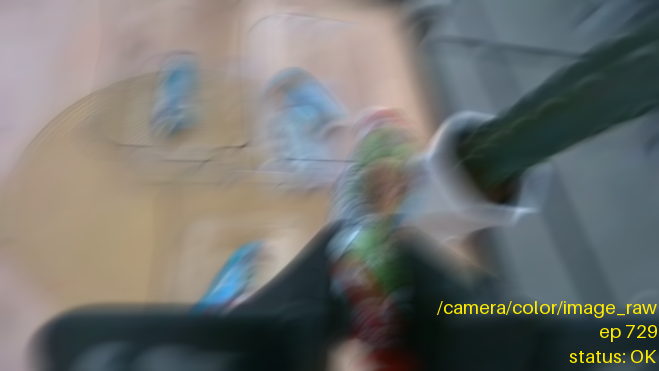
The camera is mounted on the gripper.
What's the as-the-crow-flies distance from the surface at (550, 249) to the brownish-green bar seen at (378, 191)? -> 191.3 centimeters.
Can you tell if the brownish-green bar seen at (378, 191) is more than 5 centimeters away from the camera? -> Yes.
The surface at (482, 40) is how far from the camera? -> 226.1 centimeters.
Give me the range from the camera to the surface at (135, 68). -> 48.7 centimeters.
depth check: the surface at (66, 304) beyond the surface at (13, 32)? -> No.
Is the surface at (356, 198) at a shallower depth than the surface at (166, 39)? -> Yes.
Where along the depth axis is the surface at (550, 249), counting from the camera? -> 163.8 centimeters.
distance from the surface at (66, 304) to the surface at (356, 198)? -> 39.5 centimeters.
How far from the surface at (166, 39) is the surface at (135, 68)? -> 7.5 centimeters.
